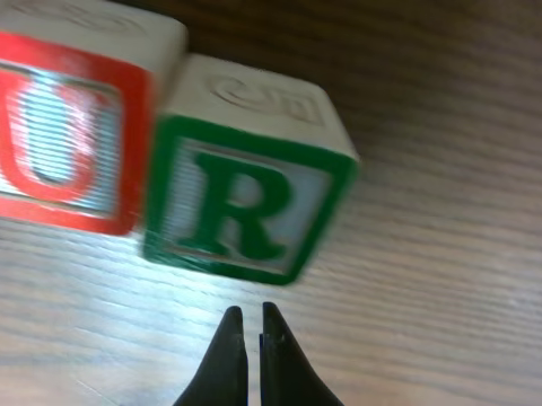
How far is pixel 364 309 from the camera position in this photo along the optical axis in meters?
0.125

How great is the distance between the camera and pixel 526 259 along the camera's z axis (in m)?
0.114

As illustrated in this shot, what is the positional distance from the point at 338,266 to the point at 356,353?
0.158ft

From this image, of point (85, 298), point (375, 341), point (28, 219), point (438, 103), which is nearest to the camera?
point (28, 219)

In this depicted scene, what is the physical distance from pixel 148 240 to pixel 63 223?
0.57 inches

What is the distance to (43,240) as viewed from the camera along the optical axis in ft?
0.329

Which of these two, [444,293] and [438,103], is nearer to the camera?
[438,103]

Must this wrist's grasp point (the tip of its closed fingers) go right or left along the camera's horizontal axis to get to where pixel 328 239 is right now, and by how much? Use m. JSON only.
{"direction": "right", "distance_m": 0.024}

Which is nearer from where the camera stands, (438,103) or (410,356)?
(438,103)

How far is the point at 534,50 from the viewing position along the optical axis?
7.8 centimetres

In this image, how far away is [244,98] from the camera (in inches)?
2.38

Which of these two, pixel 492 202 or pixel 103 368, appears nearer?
pixel 492 202

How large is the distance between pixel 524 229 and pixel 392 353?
2.57 inches

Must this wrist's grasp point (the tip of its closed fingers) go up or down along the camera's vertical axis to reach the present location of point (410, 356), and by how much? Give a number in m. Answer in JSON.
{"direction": "down", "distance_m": 0.024}

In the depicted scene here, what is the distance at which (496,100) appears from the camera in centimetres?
8.4

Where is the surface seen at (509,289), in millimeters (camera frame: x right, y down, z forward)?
(76, 27, 122)

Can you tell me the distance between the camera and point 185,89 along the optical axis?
5.7cm

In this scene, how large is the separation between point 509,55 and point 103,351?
152 millimetres

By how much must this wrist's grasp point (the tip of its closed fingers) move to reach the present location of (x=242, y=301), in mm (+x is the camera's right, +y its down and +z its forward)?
(-2, -2, 25)

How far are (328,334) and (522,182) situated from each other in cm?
7.7

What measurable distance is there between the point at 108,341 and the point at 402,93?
125 millimetres

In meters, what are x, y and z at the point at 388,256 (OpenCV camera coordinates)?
(0.034, 0.016, 0.111)

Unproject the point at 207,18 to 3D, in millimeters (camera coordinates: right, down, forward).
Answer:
(-12, -36, 70)

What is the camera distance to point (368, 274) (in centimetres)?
11.5

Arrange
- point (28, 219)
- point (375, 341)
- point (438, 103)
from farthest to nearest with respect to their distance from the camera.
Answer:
point (375, 341), point (438, 103), point (28, 219)

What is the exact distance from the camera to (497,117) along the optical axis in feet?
0.283

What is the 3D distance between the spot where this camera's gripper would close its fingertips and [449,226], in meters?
0.064
